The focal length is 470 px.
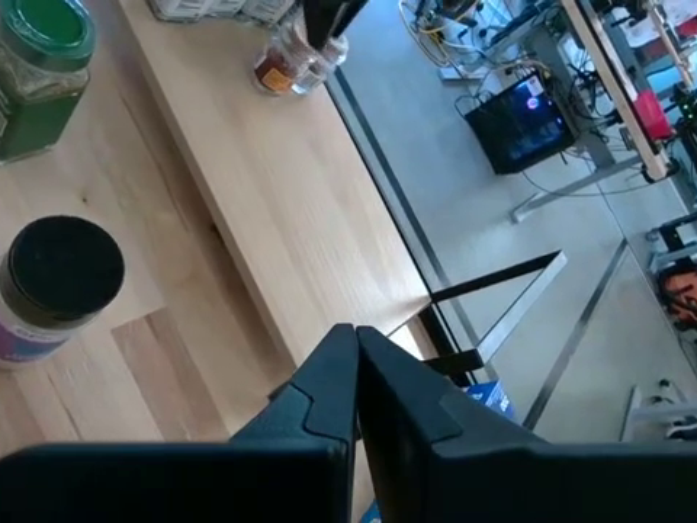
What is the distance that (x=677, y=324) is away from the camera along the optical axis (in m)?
4.792

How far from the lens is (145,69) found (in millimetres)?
336

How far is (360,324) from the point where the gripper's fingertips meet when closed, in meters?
0.292

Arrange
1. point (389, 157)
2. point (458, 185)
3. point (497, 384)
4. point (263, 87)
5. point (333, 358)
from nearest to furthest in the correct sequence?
1. point (333, 358)
2. point (263, 87)
3. point (497, 384)
4. point (389, 157)
5. point (458, 185)

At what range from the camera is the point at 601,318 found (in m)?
3.553

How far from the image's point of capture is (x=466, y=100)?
10.263 feet

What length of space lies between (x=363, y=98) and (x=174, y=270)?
6.930 feet

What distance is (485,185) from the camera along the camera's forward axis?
9.706 feet

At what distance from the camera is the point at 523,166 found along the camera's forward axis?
3.068 meters

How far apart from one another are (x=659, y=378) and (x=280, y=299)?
180.73 inches

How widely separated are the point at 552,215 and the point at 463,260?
152.5cm

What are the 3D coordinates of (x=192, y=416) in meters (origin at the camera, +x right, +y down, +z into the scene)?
(-0.107, 0.105, 0.312)

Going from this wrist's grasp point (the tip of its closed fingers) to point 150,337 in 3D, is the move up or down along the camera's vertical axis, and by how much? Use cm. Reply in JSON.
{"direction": "down", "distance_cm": 3.3}

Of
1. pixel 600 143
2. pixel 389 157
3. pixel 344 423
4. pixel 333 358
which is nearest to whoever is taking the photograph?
pixel 344 423

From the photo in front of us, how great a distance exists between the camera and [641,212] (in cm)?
511.8

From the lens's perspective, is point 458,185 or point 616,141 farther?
point 616,141

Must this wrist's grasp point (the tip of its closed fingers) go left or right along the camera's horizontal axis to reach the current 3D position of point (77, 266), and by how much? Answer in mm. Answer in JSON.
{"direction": "left", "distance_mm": 113}

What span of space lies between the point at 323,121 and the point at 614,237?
476.3 centimetres

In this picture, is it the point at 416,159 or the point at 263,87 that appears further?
the point at 416,159

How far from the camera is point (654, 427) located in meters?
3.383

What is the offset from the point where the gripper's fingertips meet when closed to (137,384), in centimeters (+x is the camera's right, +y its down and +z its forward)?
(-13.8, 6.1, 18.3)

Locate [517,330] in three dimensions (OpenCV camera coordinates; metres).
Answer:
(0.886, 0.364, 2.559)

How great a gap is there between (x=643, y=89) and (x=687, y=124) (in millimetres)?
391

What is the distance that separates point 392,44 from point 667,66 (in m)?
2.139

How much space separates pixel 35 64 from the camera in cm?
21.8

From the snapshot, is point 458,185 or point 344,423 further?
point 458,185

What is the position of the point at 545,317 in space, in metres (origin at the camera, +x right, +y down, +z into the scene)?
(1.157, 0.331, 2.882)
